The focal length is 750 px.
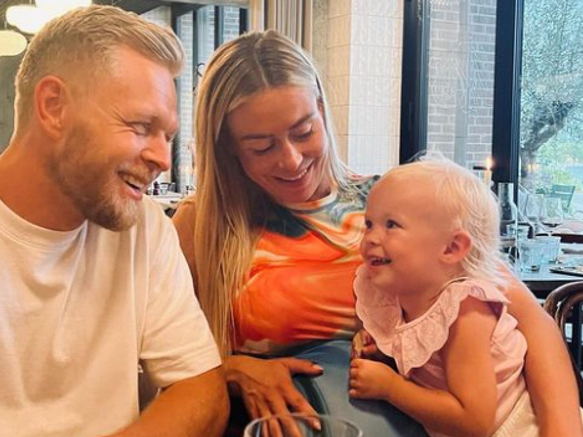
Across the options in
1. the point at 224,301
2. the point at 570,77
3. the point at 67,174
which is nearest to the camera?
the point at 67,174

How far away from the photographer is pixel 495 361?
129cm

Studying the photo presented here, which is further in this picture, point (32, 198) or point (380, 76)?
point (380, 76)

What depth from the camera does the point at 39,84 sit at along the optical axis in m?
1.15

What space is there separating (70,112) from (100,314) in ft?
1.11

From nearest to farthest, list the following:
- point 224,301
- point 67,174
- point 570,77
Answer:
point 67,174, point 224,301, point 570,77

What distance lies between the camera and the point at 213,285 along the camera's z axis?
1.48 meters

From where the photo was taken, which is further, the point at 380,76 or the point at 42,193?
the point at 380,76

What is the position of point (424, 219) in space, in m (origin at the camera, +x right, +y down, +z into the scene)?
(0.23, 0.00, 1.30)

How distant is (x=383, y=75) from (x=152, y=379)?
4479 millimetres

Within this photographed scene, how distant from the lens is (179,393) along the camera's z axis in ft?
3.99

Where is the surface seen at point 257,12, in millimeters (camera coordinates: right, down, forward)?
(-263, -1582, 5780)

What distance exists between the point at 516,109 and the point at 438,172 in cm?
391

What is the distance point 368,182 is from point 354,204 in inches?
3.4

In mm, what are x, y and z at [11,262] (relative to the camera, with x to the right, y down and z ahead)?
(-430, 68, 1145)

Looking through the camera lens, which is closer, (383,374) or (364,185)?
(383,374)

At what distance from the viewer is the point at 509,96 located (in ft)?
16.5

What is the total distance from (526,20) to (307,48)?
1.56m

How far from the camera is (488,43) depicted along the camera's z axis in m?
5.14

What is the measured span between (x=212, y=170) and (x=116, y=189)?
1.24 feet

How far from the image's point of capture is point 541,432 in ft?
4.26

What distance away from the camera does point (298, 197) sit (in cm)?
155

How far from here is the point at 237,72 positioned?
1470 mm
